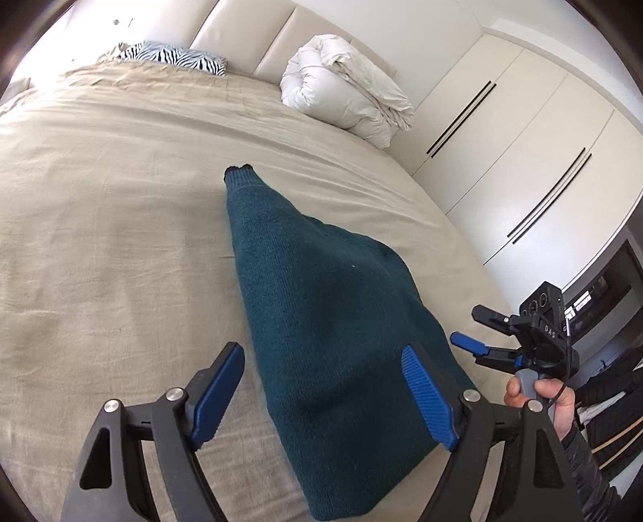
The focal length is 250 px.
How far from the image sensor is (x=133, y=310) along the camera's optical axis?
12.7 centimetres

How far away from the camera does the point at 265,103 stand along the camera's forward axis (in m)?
0.732

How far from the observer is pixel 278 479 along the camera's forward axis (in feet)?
0.367

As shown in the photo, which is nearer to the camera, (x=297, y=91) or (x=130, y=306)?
(x=130, y=306)

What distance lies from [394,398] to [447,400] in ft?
0.361

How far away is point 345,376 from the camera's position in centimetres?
15.3

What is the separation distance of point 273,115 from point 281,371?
786 mm

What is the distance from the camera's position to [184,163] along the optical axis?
0.250 metres

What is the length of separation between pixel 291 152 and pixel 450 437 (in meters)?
0.523

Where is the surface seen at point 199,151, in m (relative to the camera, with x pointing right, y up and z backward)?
(-0.174, 0.180, -0.286)

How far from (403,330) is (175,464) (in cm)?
21.0

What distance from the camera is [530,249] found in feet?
3.856

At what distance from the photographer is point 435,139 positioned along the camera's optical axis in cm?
171.5

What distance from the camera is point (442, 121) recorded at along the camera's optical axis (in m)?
1.646

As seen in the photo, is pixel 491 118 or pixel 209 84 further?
pixel 491 118

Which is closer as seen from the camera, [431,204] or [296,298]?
[296,298]

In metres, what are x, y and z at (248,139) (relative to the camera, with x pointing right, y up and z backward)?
(-0.139, 0.265, -0.402)

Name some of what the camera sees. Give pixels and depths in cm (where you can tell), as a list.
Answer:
- rolled white duvet (346,84): 83.3 cm
- teal knitted sweater (322,321): 17.3 cm
- headboard (249,44)
- beige bed cover (101,241)
- zebra-print pillow (177,56)
